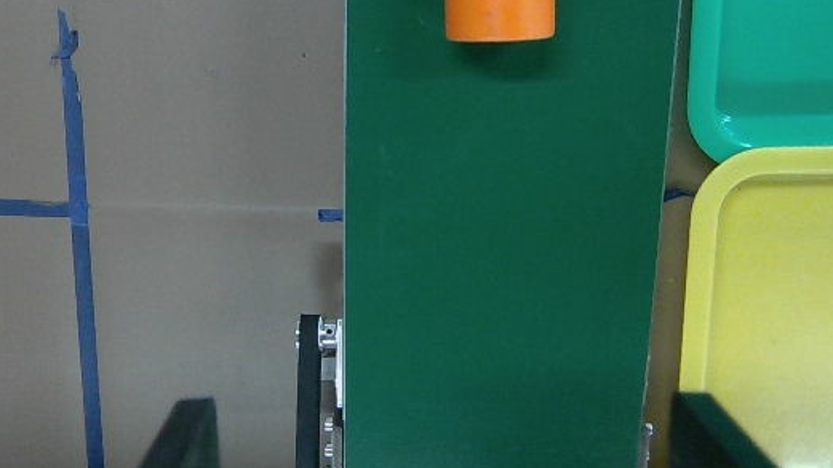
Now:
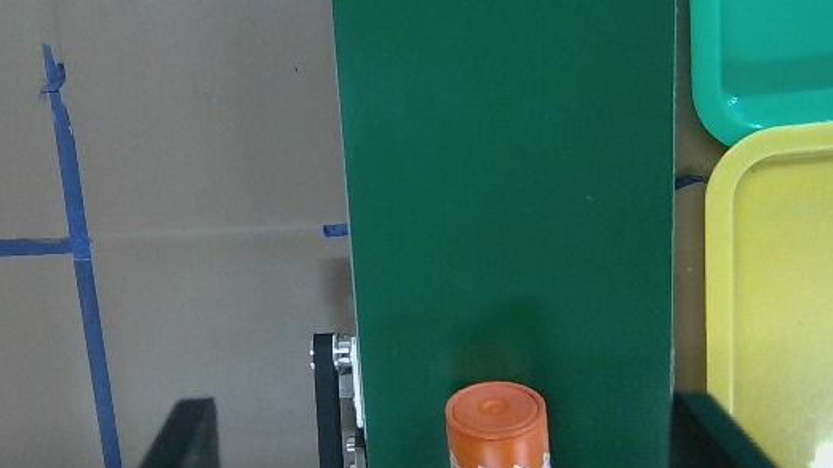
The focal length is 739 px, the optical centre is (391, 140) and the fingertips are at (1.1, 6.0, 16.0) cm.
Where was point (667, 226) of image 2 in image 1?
[652, 235]
